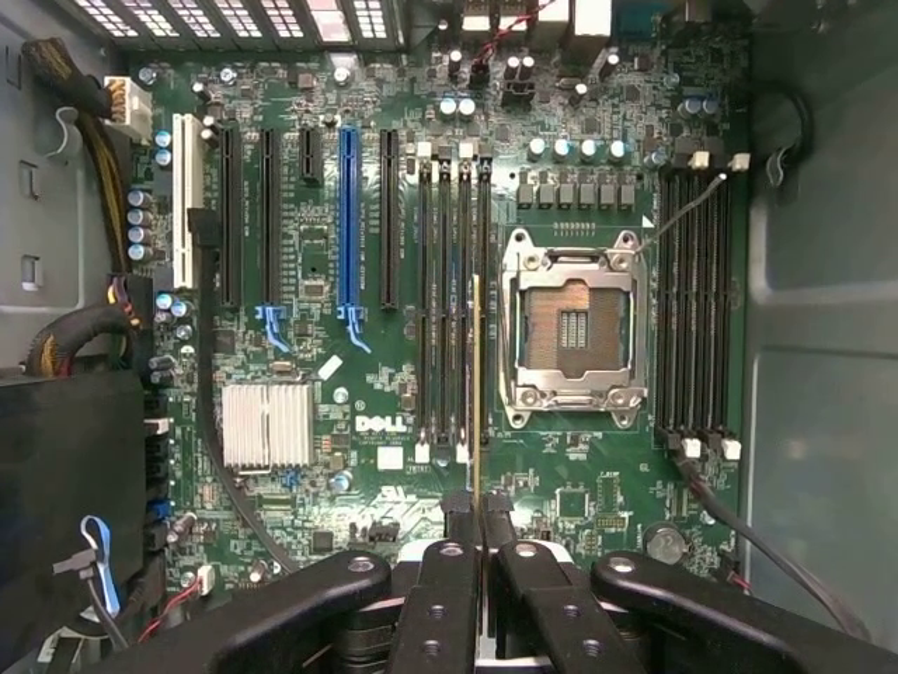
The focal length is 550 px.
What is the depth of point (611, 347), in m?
0.288
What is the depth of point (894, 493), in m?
0.196
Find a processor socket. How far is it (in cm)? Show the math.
Location: (575, 302)
Edges: (571, 410), (574, 248)
Span in pixels = sqrt((574 - 571)**2 + (410 - 248)**2) = 162 px
Physical span ~ 8.4 cm
Distance = focal length * physical span / span in pixels = 550 * 8.4 / 162 = 28.5 cm
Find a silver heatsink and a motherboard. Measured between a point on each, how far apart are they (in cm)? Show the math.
Silver heatsink: at (267, 417), depth ~ 28.5 cm
Motherboard: at (459, 308), depth ~ 28.7 cm
Difference in the image plane ~ 11.4 cm
Depth difference = 28.7 - 28.5 = 0.2 cm
Distance = sqrt(difference in the image plane**2 + depth difference**2) = sqrt(11.4**2 + 0.2**2) = 11.4 cm
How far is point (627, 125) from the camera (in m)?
0.286
